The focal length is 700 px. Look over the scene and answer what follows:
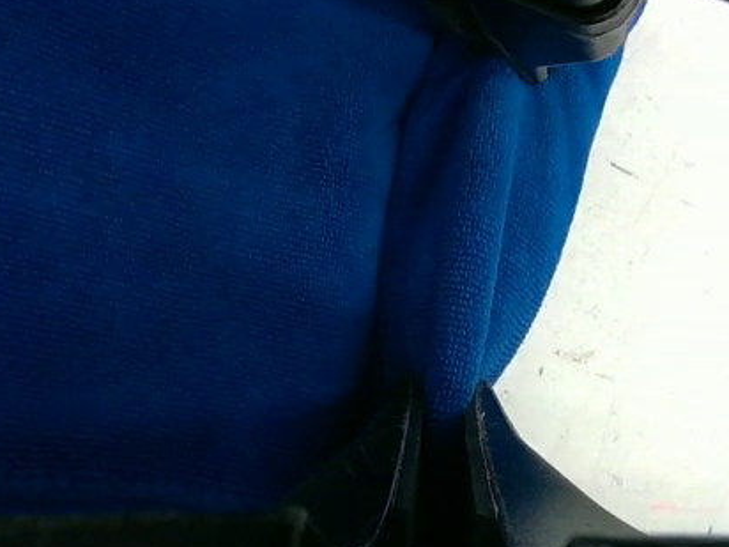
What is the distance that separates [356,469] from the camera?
3.66 inches

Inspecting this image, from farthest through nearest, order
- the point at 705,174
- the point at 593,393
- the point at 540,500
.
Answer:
1. the point at 705,174
2. the point at 593,393
3. the point at 540,500

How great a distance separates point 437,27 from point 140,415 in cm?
10.7

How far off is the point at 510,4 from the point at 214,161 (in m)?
0.081

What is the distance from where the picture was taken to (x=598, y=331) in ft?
0.676

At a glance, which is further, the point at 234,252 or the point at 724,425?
the point at 724,425

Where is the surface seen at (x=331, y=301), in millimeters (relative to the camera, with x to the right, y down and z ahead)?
(-7, 6, 154)

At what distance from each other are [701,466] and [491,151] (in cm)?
16.4

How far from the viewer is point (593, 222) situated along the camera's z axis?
0.202m

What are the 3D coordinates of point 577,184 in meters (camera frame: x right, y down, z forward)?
(0.055, -0.023, 0.176)

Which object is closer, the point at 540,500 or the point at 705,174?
the point at 540,500

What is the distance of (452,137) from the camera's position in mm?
151

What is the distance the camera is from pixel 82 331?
0.439 ft

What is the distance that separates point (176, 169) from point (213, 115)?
1.3 centimetres

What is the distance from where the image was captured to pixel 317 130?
0.507ft

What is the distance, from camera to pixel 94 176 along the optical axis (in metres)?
0.135

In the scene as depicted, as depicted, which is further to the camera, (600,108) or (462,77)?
(600,108)

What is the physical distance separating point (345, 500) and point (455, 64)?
0.107 metres

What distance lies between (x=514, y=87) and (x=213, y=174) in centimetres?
6.6

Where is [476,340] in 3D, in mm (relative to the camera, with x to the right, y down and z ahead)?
(23, 14, 139)

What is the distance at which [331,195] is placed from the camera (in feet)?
0.509

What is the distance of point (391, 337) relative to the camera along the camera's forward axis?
0.152m

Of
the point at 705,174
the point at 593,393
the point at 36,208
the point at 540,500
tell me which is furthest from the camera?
the point at 705,174
